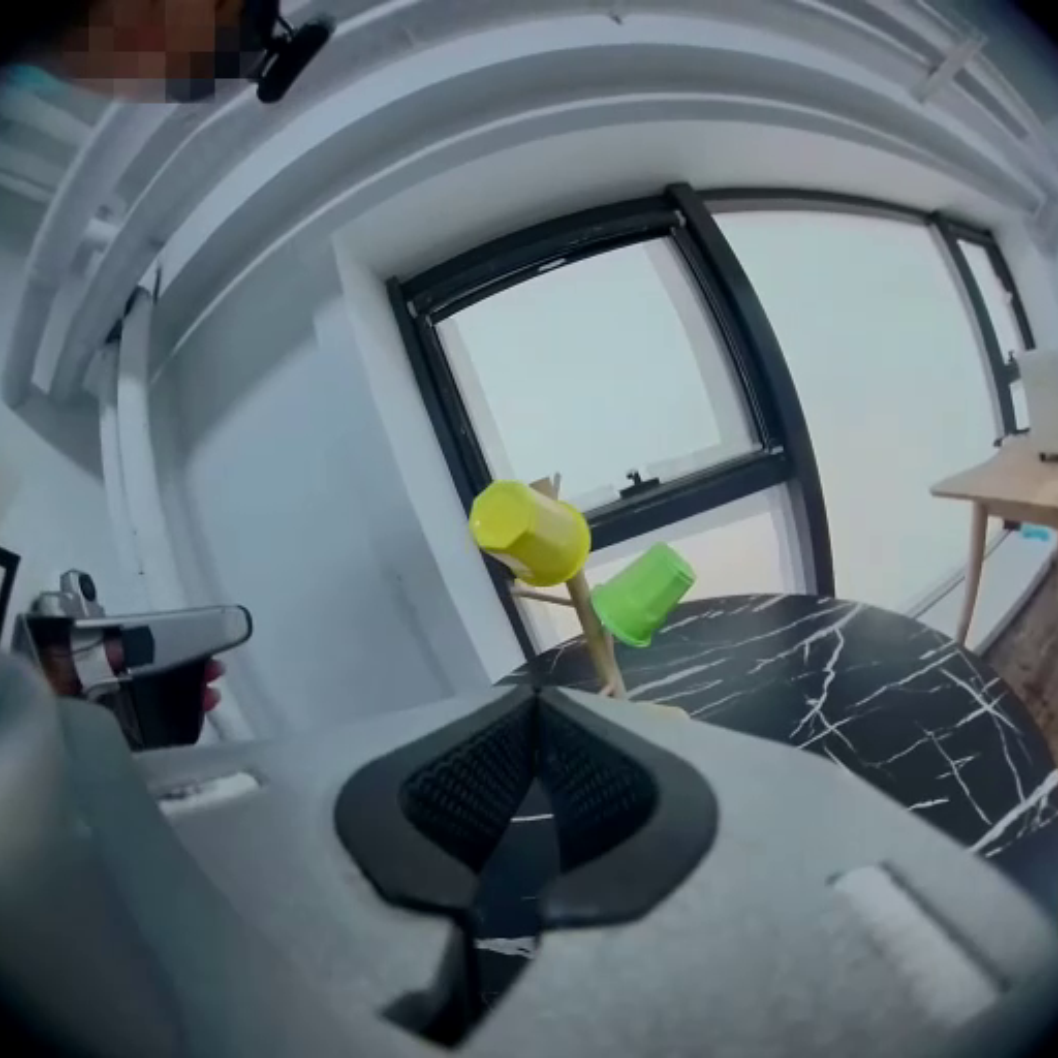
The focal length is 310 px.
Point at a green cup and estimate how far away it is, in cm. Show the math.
Pixel: (643, 594)
Edges: (610, 631), (673, 547)
Size in the image = √((673 − 610)² + (631 − 547)²) = 105 px
True size ≈ 9.0 cm
Distance = focal length × true size / size in the image = 310 × 9.0 / 105 = 26.6 cm
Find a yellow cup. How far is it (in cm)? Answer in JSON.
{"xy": [532, 532], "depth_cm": 18.6}
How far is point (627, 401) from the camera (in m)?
0.842
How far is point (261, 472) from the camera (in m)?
0.586
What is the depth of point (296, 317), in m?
0.517
